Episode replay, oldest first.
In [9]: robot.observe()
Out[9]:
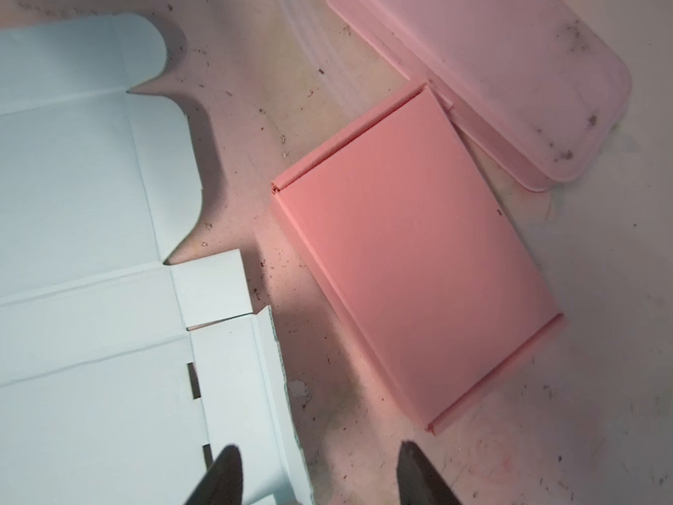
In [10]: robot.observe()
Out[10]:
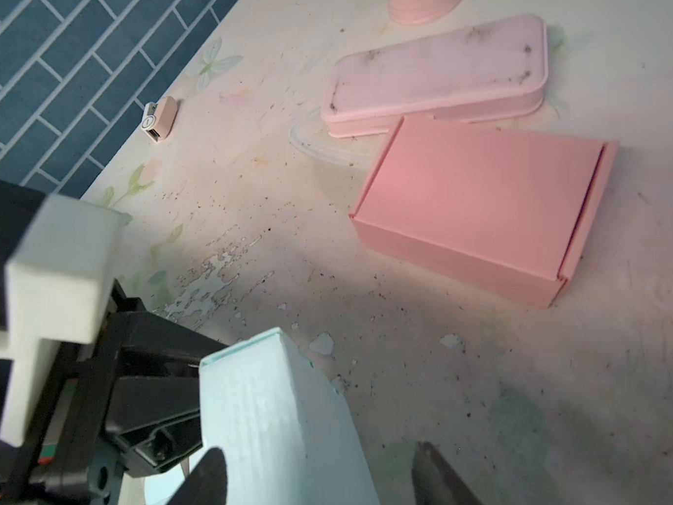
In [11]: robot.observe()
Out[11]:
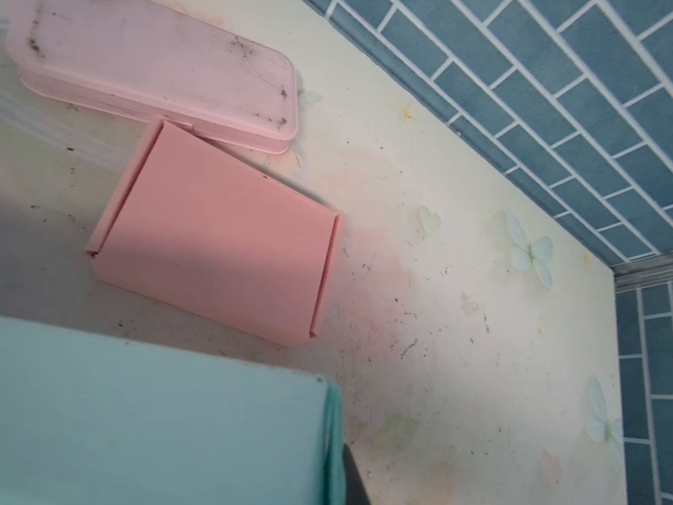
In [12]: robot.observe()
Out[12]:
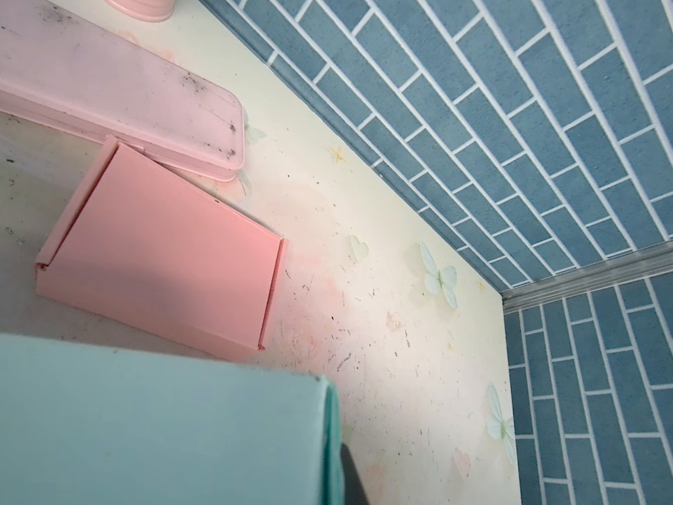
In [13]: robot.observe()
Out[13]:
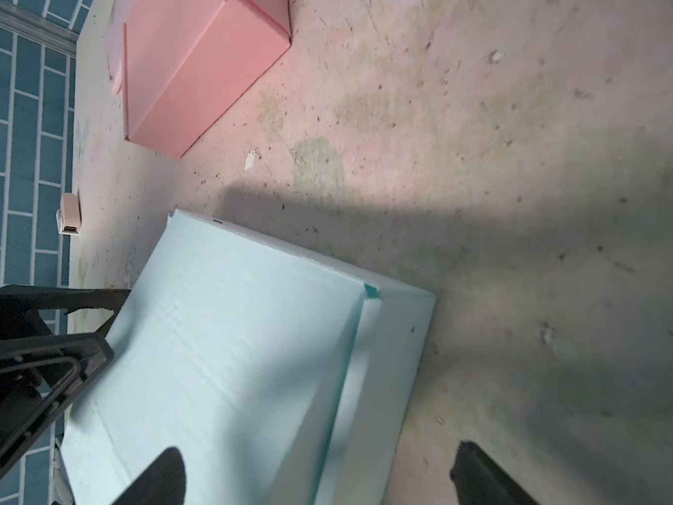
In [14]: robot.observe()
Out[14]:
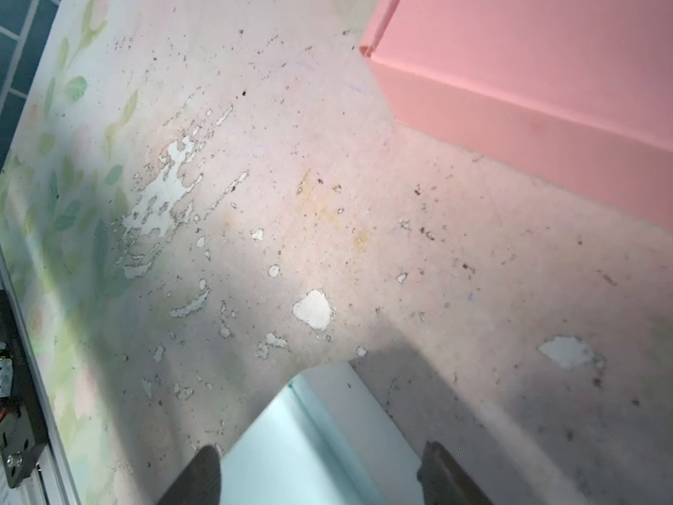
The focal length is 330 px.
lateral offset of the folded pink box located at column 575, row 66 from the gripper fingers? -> About 66 millimetres right.
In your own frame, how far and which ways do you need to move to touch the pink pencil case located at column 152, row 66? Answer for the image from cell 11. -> About 120 millimetres left, 105 millimetres up and 229 millimetres forward.
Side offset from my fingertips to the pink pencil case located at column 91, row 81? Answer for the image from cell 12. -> Looks like 168 millimetres left.
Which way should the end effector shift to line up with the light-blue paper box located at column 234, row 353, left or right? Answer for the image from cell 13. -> I'm going with left.
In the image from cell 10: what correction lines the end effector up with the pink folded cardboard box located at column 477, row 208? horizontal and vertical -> 118 millimetres right and 19 millimetres up, then it's aligned.
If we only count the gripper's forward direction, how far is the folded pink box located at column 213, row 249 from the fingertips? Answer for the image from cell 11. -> 145 millimetres in the pointing direction.
